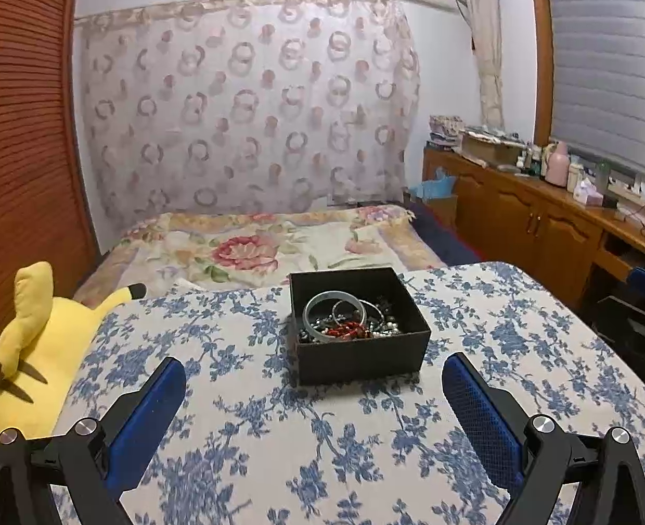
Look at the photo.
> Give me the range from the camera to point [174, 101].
1.69 m
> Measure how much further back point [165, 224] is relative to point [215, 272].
0.24 m
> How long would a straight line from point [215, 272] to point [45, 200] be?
0.67 m
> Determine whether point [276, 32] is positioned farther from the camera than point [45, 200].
yes
